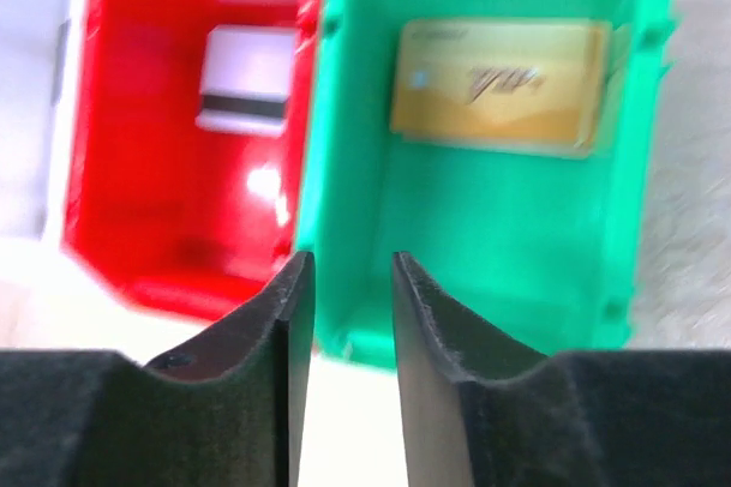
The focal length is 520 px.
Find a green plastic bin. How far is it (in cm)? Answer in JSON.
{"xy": [515, 223], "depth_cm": 25.1}
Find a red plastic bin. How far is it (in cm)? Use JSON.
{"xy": [180, 234], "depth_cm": 30.6}
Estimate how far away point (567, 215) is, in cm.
24.3
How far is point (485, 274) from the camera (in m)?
0.256
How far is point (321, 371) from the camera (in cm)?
28.8
